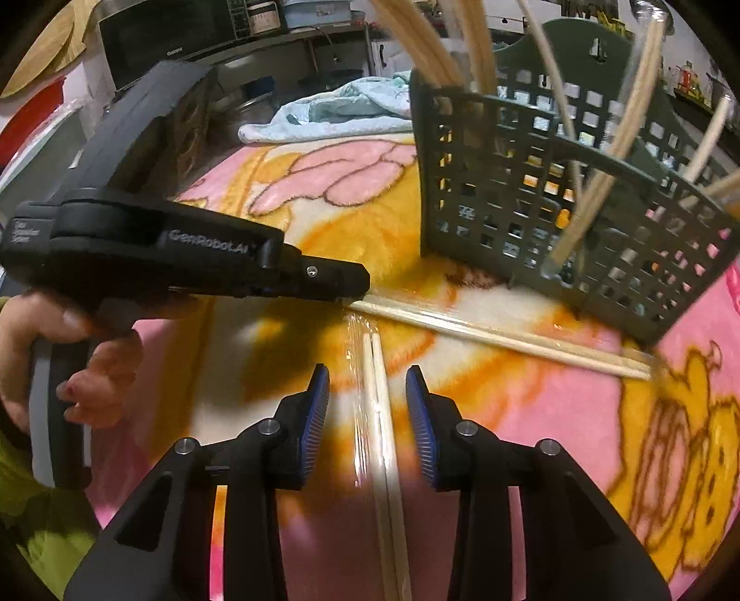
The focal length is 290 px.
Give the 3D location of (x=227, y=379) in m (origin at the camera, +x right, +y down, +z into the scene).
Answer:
(-0.081, 0.043, 0.146)

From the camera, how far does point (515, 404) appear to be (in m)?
0.12

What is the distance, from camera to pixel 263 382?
0.468 ft

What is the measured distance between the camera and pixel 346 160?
27.7 centimetres

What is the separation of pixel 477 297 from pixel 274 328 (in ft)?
0.39

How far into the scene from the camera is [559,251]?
0.13m

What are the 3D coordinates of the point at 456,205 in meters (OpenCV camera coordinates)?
(0.047, -0.052, 0.140)

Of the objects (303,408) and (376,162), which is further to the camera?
(376,162)

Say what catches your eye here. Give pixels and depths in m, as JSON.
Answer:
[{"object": "light blue cloth", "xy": [333, 113], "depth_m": 0.354}, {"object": "green utensil basket", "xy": [569, 204], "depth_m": 0.105}]

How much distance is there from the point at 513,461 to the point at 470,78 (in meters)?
0.14

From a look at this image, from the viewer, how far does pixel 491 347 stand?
0.14m

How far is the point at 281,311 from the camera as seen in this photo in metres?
0.17

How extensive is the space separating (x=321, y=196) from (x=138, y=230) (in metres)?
0.20

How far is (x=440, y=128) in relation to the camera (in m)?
0.11

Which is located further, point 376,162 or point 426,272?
point 376,162

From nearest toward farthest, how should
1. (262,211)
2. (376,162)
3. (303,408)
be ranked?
(303,408) < (262,211) < (376,162)

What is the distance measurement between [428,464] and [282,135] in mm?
419

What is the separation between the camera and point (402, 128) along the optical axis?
0.31 meters
